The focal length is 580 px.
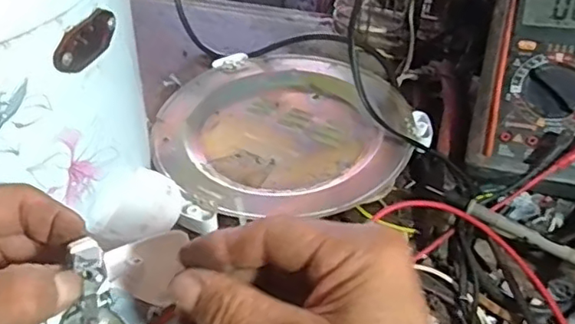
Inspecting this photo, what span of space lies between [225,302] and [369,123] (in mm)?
284

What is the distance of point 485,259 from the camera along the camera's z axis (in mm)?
401

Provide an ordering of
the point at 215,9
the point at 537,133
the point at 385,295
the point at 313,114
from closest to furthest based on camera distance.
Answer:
the point at 385,295 → the point at 537,133 → the point at 313,114 → the point at 215,9

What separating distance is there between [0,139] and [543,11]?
39.1 centimetres

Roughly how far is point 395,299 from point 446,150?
262mm

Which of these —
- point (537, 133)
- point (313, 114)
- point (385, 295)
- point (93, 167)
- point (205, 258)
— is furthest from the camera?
point (313, 114)

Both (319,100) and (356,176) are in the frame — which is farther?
(319,100)

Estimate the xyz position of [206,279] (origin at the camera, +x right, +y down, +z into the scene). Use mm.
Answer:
(-32, 47, 231)

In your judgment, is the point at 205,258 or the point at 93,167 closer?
the point at 205,258

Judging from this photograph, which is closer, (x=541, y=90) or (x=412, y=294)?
(x=412, y=294)

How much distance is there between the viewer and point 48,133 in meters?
0.298

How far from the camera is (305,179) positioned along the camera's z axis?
0.434 meters

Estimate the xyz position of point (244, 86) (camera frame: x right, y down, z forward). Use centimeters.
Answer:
(-3.9, -6.8, 52.2)

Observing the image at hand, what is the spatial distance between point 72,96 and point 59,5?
4.8cm

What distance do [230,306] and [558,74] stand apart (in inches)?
13.10

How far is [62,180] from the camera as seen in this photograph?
1.054ft

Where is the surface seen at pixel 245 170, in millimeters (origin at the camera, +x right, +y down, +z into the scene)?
(-32, 7, 444)

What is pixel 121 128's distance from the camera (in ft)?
1.184

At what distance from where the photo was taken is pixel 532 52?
44.2 cm

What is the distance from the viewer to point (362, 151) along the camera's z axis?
0.453 meters

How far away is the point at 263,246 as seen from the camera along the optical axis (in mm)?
233

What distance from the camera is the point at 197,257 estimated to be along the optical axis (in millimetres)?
243

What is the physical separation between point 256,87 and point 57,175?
240 mm
